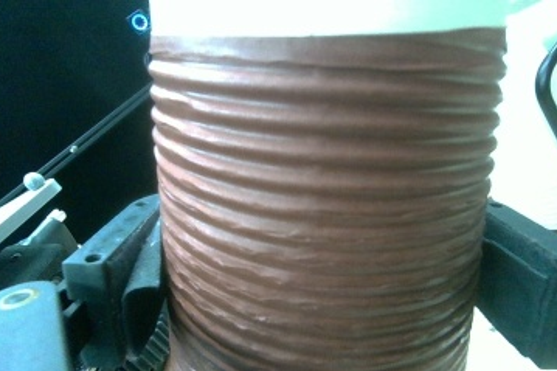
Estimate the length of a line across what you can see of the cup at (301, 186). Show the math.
Real span ≈ 6.5 cm
Endpoints: (159, 186), (489, 186)
Span in pixels = 489 − 159 = 330 px
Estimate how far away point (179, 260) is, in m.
0.06
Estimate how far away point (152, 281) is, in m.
0.07
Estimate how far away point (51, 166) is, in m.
1.08
